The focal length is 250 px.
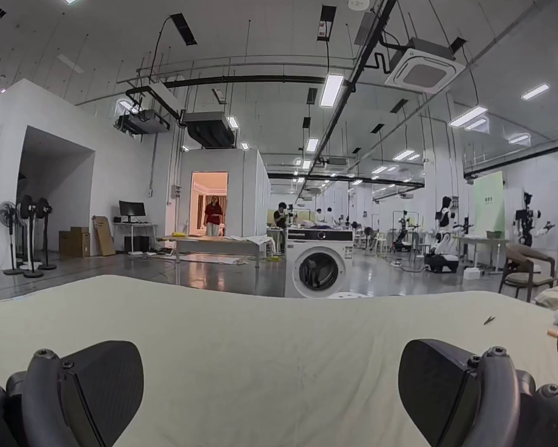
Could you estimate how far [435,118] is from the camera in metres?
6.307

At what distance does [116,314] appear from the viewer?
0.622 meters

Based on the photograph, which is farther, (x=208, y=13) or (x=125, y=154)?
(x=125, y=154)

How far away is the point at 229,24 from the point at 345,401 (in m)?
6.386

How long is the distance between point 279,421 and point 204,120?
6252 millimetres

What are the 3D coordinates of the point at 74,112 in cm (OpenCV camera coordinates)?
(-411.8, -224.5, 348.4)

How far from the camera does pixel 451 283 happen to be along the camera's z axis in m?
3.396

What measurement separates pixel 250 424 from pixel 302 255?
6.050ft

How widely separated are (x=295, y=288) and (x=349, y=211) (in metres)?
6.380

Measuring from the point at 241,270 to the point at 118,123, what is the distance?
16.516ft

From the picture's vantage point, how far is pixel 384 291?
10.439ft

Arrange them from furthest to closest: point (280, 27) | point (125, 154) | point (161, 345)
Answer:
point (125, 154)
point (280, 27)
point (161, 345)

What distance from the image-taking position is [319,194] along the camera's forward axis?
8.100 metres

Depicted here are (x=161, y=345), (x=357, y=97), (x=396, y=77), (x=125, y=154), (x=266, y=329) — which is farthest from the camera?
(x=357, y=97)

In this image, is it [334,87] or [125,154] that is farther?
[125,154]

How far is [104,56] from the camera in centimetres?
465.1

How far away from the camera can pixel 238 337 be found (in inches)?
23.54

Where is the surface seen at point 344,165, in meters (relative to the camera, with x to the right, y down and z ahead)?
(2.303, -2.041, 8.350)

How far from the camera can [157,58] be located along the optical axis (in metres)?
5.300

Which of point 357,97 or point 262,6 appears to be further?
point 357,97

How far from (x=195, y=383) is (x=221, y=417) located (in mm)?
105

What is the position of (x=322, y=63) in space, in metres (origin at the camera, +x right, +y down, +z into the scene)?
(1.184, -4.252, 5.607)

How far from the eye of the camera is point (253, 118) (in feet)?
28.816
